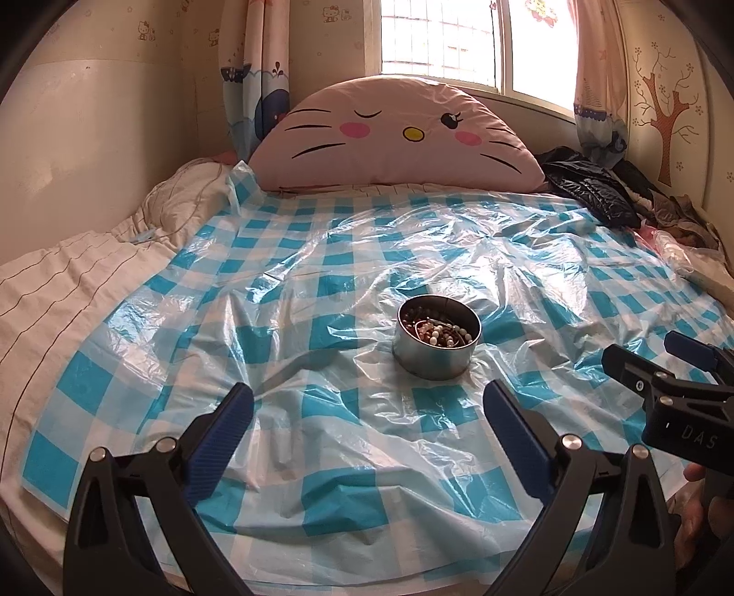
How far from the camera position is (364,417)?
0.824 feet

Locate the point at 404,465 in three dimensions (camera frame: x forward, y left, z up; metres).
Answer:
(0.179, -0.026, -0.114)

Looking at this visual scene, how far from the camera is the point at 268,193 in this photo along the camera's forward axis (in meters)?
0.839

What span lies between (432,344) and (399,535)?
20.2 centimetres

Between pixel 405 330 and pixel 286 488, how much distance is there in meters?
0.192

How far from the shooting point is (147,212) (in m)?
0.596

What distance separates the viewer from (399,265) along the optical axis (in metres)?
0.479

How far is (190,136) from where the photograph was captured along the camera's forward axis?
87.5cm

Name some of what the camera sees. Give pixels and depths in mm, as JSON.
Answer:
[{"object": "blue-and-white checked plastic sheet", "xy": [294, 294], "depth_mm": 407}, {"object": "pink cat-face pillow", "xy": [395, 138], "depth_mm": 812}, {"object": "round metal tin", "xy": [434, 358], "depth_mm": 282}, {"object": "black jacket", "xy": [592, 188], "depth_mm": 726}]

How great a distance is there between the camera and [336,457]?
18.7 centimetres

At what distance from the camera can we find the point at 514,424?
0.081 m

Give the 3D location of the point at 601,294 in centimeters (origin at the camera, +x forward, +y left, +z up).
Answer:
(35.7, -39.6, 2.1)

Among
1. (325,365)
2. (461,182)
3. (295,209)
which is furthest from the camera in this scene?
(461,182)

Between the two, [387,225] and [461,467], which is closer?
[461,467]

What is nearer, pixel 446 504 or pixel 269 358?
pixel 446 504

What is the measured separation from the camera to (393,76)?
2.575ft

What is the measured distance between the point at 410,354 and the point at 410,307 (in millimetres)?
68

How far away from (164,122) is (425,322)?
114.5 cm
